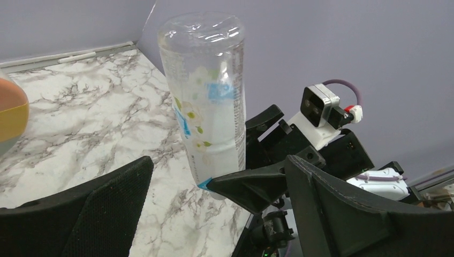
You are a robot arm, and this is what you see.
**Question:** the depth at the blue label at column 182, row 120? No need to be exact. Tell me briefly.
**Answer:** Roughly 20 cm.

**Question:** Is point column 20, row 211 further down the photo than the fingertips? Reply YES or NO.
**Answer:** YES.

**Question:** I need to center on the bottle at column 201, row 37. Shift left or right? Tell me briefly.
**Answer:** The bottle? left.

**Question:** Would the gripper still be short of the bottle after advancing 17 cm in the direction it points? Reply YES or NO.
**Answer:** NO.

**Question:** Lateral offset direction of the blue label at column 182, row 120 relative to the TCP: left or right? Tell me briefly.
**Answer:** For the blue label at column 182, row 120, it's left.

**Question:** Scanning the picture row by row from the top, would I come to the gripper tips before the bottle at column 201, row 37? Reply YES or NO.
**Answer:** NO.

